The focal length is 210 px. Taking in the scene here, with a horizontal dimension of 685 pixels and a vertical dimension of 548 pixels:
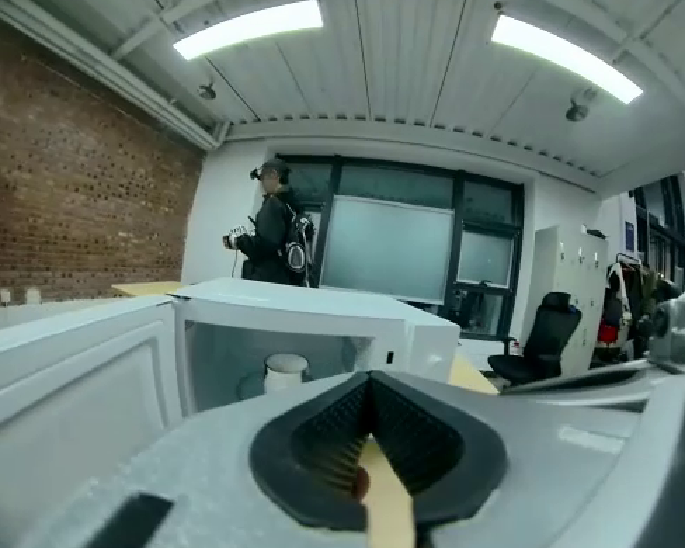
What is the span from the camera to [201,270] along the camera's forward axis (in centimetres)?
276.6

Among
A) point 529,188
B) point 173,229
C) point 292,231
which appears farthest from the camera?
point 173,229

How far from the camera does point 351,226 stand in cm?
266.0

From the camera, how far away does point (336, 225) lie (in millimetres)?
2688

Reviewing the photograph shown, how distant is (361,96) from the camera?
6.075ft

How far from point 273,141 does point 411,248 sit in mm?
2362

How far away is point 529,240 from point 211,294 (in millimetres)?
3219

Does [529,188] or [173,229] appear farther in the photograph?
[173,229]

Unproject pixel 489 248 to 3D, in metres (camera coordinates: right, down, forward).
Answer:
(1.939, -0.346, 2.430)

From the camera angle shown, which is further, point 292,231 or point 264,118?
point 264,118

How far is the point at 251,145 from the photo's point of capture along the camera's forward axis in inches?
104.08

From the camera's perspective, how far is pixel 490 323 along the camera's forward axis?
2.470 m

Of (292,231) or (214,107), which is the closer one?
(292,231)

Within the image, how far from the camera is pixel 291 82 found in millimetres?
1732

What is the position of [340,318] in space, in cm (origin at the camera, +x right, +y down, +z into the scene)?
(-0.3, 6.4, 30.1)

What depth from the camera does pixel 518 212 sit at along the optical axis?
2331 millimetres

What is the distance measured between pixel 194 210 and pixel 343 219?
7.320 ft

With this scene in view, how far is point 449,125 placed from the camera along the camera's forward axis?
2.014m

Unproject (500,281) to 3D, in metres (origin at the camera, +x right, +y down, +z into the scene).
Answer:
(2.113, 0.109, 2.415)

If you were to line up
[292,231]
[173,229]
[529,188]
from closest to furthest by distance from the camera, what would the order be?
[292,231] < [529,188] < [173,229]

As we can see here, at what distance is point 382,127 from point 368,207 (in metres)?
1.019

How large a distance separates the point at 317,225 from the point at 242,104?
73.10 inches

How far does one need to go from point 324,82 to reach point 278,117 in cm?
98.7
